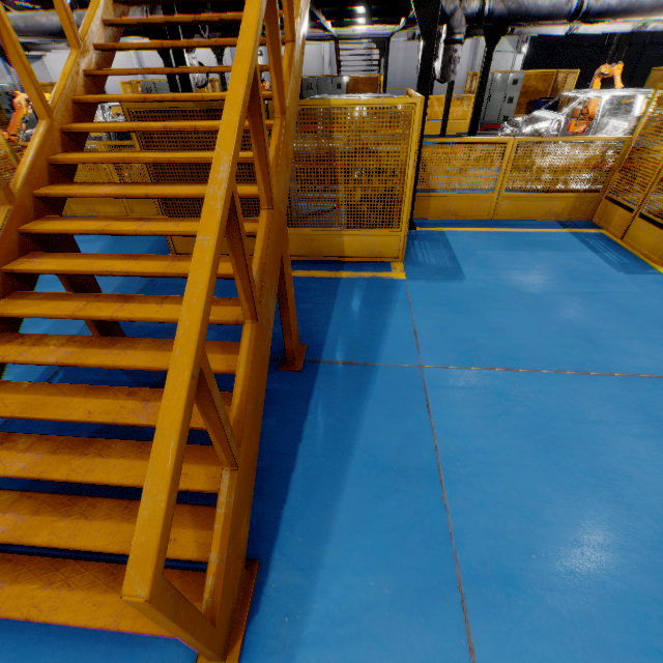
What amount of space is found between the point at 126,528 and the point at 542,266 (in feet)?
20.0

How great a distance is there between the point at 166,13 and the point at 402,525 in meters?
7.31

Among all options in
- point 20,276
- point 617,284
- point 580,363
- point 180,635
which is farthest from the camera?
point 617,284

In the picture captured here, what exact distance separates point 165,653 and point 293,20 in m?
4.75

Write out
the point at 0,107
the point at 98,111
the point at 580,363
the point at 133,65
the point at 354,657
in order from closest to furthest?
the point at 354,657, the point at 580,363, the point at 98,111, the point at 0,107, the point at 133,65

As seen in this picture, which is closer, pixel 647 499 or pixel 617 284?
pixel 647 499

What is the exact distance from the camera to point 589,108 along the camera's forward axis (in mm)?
11938

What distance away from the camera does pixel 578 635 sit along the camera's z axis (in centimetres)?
190

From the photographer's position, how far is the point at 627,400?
3.20 metres

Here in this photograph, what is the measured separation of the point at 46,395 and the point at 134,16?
970 cm

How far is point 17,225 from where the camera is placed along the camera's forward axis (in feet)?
8.78

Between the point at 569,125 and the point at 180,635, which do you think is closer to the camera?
the point at 180,635

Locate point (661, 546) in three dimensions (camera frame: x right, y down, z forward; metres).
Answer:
(2.23, 1.45, 2.24)

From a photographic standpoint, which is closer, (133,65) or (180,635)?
(180,635)

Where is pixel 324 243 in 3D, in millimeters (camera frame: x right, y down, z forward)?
(-111, -1448, 5484)

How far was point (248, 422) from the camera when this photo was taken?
2066 millimetres

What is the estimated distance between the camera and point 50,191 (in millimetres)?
2799

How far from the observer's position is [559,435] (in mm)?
2912

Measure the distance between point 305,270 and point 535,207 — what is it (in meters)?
5.01

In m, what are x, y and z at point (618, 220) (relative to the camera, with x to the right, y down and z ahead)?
(5.27, -2.04, 6.08)

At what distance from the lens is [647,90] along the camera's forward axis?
9844mm

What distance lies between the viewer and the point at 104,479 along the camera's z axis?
2061 millimetres

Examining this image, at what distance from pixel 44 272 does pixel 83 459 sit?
1485mm
